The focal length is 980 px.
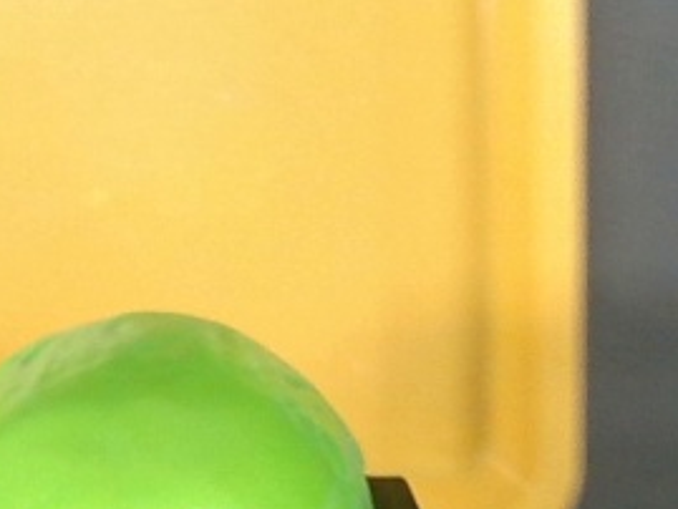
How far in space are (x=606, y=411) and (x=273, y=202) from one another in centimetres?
14.6

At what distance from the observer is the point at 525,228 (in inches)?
13.54

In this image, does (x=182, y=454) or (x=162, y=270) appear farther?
(x=162, y=270)

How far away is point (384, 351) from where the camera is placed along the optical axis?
36.4 cm

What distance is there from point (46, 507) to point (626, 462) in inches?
12.29

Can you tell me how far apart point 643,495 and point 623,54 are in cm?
16.3

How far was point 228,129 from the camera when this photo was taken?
0.34 m

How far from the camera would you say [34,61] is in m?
0.33

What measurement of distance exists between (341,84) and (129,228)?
0.09 meters

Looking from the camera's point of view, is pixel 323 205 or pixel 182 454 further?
pixel 323 205

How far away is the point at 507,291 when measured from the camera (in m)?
0.36

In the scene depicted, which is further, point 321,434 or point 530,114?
point 530,114

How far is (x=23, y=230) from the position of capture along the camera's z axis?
339 millimetres

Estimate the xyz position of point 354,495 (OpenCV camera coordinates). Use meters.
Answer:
(0.002, 0.031, 0.132)

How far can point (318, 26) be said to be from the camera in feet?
1.12

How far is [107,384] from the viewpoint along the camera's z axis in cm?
12.6

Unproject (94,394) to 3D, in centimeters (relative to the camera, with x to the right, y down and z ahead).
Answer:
(-3.1, 1.8, 12.4)

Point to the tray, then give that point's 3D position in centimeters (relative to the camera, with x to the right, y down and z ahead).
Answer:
(177, 104), at (-5.7, -5.3, 33.9)
